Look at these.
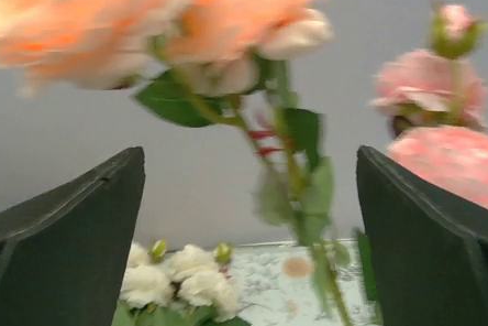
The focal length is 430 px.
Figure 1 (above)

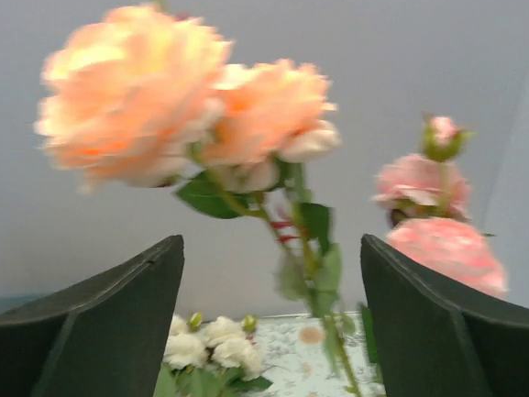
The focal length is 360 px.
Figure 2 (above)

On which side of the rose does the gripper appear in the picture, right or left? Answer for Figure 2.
left
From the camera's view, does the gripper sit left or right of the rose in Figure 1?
left
